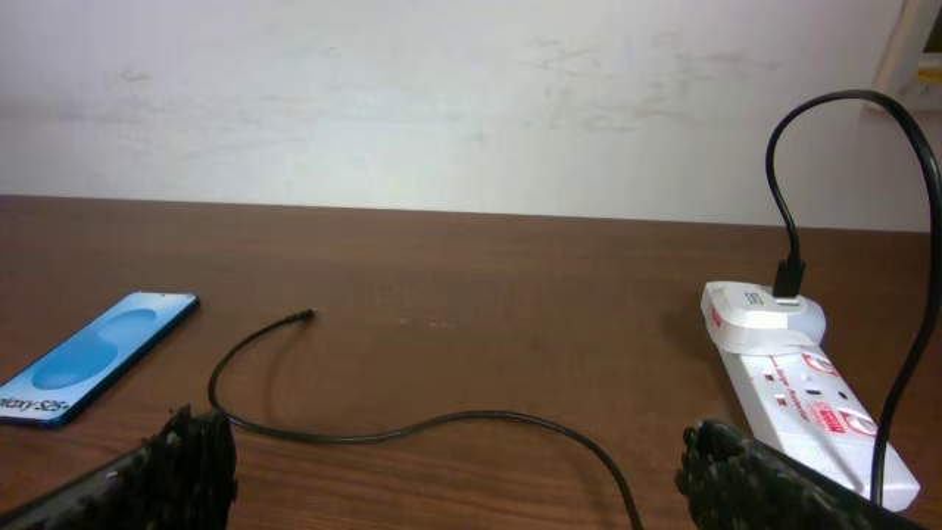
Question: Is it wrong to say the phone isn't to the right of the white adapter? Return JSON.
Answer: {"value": "no"}

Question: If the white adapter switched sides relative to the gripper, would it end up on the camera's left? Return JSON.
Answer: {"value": "yes"}

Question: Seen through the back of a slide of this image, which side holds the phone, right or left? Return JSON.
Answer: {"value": "right"}

